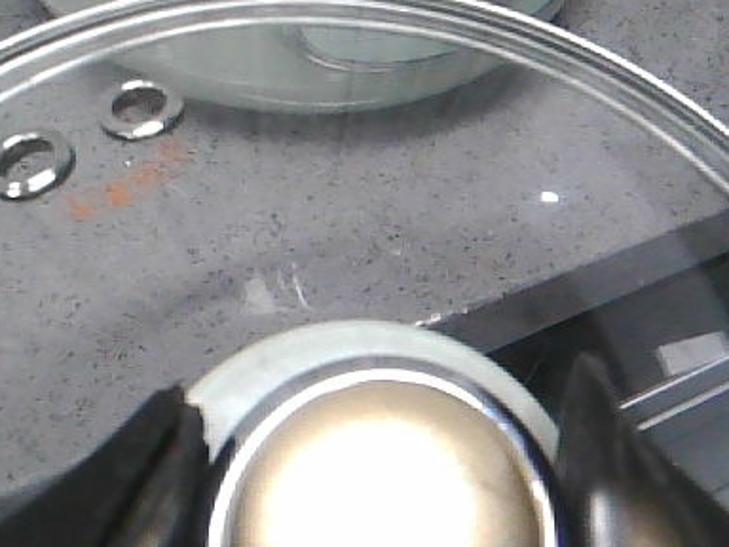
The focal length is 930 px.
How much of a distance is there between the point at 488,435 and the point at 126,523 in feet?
0.14

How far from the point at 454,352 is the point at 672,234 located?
239 mm

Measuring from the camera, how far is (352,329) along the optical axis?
0.434 feet

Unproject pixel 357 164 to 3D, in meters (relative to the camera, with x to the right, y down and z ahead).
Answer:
(-0.003, -0.044, 0.377)

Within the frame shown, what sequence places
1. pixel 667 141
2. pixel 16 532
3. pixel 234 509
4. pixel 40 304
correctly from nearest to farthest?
1. pixel 16 532
2. pixel 234 509
3. pixel 667 141
4. pixel 40 304

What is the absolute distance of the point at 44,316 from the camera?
345 mm

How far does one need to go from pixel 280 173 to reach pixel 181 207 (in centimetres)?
4.1

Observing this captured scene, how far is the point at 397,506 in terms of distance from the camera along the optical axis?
10.6 centimetres

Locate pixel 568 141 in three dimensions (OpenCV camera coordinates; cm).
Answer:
(8.1, -5.2, 36.5)

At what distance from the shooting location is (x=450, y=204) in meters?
0.37

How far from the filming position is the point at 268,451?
108mm

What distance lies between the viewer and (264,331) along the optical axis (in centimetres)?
33.9

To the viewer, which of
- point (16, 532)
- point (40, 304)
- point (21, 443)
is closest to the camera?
point (16, 532)

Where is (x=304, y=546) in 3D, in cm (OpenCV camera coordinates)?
(-0.7, 3.0, 10.4)

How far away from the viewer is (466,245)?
365 mm

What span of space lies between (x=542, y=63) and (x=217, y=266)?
0.18 m

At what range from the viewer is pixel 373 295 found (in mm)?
352

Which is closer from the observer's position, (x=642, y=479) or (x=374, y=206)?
(x=642, y=479)

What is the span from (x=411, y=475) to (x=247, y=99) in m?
0.26

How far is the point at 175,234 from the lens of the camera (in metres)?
0.36

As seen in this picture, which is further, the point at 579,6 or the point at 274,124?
the point at 579,6

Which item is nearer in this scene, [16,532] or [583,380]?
[16,532]
